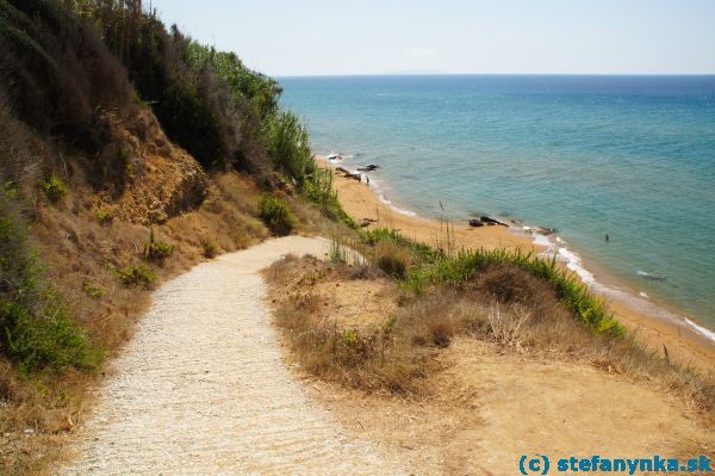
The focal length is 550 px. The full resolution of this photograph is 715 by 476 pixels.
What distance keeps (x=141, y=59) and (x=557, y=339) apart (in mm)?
15479

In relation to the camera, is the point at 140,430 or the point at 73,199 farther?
the point at 73,199

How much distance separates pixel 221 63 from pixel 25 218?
58.4 ft

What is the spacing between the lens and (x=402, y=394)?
22.6ft

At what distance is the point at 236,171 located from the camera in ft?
62.6

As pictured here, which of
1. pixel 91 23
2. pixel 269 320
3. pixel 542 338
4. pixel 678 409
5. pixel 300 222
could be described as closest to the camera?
pixel 678 409

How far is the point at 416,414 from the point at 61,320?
4777 mm

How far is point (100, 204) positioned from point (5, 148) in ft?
10.2

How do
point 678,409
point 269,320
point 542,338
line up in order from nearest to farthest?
1. point 678,409
2. point 542,338
3. point 269,320

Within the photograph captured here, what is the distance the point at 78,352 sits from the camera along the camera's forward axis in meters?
7.21

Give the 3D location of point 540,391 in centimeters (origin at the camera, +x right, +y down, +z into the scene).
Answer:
(217, 183, 651)

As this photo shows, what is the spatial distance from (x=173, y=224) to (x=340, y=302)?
6.47 m

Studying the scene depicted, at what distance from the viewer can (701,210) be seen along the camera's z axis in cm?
2888

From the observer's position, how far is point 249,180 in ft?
62.6

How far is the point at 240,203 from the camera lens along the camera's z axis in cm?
1750

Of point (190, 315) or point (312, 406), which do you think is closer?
point (312, 406)

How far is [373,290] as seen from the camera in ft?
34.2

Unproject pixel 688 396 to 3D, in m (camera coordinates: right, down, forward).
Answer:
(3.93, 1.88, 6.52)

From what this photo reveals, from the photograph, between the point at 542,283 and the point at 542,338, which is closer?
the point at 542,338

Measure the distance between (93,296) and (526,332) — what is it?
6.89 meters

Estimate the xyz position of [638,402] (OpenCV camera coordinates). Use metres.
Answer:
(3.24, 1.90, 6.34)

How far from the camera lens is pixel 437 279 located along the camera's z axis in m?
10.5

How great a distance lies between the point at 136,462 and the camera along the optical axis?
5.52 meters
